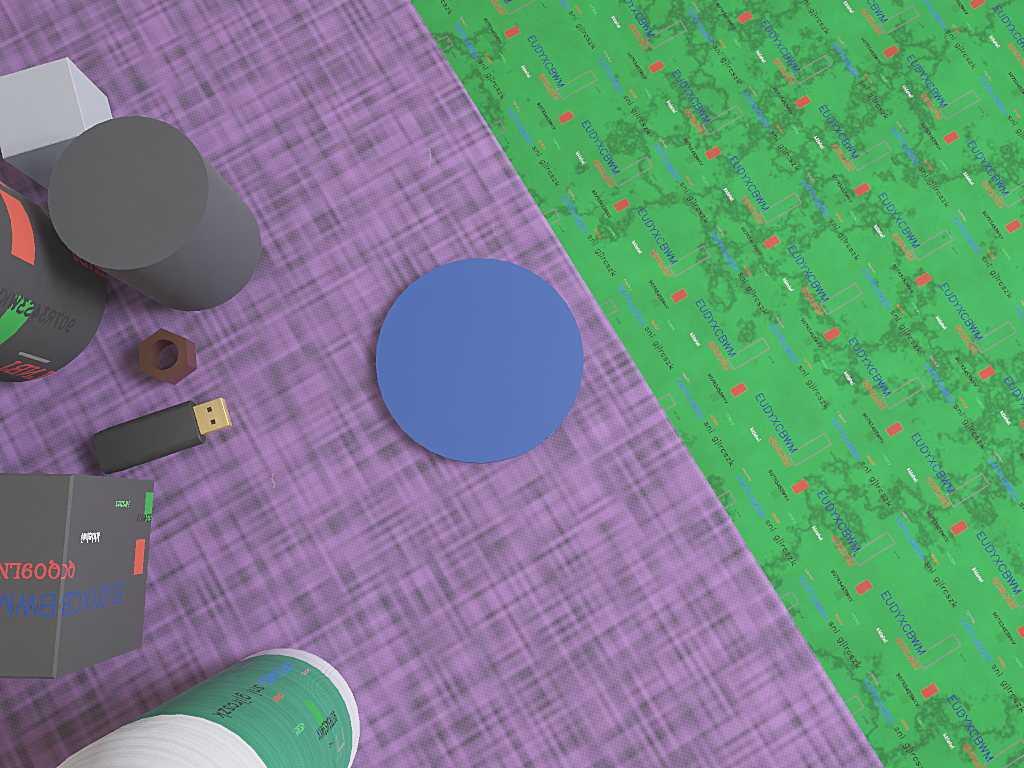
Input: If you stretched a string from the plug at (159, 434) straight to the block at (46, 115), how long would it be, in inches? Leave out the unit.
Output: 5.2
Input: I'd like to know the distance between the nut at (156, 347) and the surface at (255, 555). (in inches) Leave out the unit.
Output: 3.7
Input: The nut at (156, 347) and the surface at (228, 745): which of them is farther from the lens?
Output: nut at (156, 347)
